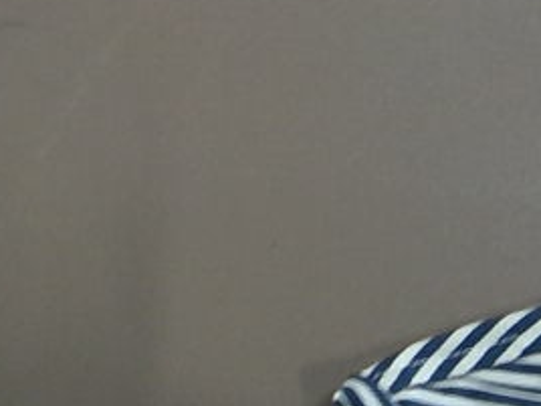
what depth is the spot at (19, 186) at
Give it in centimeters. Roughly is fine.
26 centimeters
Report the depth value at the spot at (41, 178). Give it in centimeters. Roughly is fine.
27 centimeters
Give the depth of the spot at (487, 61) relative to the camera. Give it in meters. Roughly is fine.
0.30 meters
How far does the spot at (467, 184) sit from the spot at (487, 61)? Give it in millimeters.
42 millimeters
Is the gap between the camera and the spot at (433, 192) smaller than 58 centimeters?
Yes
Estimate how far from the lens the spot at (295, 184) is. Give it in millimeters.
277 millimeters
